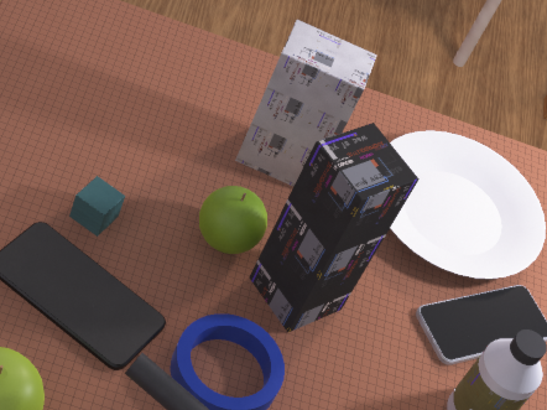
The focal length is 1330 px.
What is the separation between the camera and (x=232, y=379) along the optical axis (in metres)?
1.223

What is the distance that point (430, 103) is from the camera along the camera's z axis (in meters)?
2.856

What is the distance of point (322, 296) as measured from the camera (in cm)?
125.1

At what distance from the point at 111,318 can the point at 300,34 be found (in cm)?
33.4

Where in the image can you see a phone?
[480,322]

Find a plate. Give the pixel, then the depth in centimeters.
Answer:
(468, 207), 145.0 centimeters

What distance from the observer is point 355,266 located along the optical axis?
1.241 meters

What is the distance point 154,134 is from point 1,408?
0.412 metres

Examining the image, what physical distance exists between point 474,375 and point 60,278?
39.3 cm

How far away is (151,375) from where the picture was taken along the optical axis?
105.4 centimetres

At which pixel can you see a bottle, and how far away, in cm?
(500,379), 120.0 cm

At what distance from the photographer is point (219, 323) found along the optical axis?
122.7cm

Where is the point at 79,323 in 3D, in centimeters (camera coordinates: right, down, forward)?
(-17.5, 10.7, 120.0)

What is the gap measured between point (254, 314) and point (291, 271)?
0.067 meters

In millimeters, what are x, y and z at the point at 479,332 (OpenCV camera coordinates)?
(207, 128, 1337)

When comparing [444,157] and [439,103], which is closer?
[444,157]

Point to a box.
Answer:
(332, 224)

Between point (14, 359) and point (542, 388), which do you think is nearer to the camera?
point (14, 359)

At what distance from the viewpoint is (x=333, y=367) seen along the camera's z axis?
1266mm

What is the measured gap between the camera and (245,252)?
1322 millimetres
